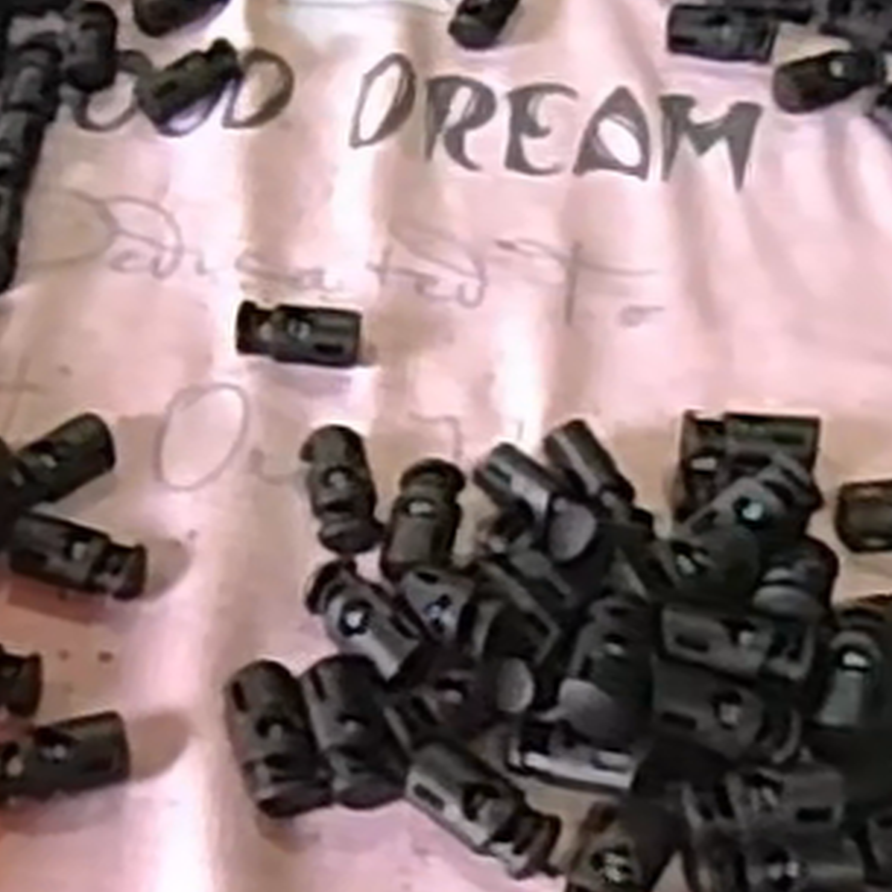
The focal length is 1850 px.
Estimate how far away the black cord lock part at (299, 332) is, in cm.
40.9
